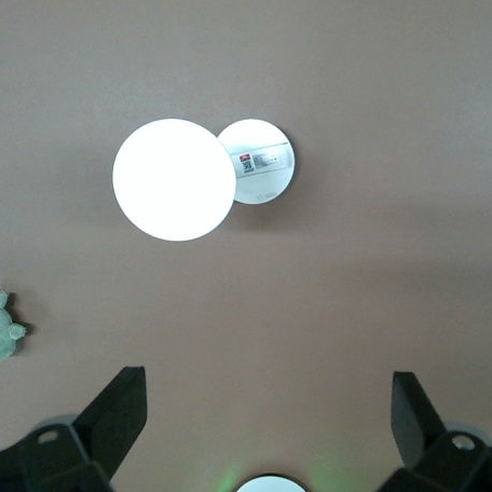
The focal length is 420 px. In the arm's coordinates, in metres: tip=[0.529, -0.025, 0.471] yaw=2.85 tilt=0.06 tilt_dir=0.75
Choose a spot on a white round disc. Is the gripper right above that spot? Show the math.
White round disc: at (174, 174)
Spot straight below the gripper: (298, 234)
Gap right in the image ≈ -0.113 m
Gap up in the image ≈ 0.090 m
Image right, in the arm's axes = (cos(yaw), sin(yaw)) = (cos(2.85), sin(2.85)) = (-0.958, 0.287)
Image up, in the arm's axes = (-sin(yaw), cos(yaw)) = (-0.287, -0.958)
Move = gap right · image right + gap up · image up = -0.113 · (-0.958, 0.287) + 0.090 · (-0.287, -0.958) = (0.082, -0.119) m
New position = tip + move = (0.529, -0.025) + (0.082, -0.119) = (0.611, -0.144) m
Distance to move = √(0.082² + (-0.119)²) = 0.145 m
Lined up (within 0.02 m)? 0.145 ≥ 0.02, so no
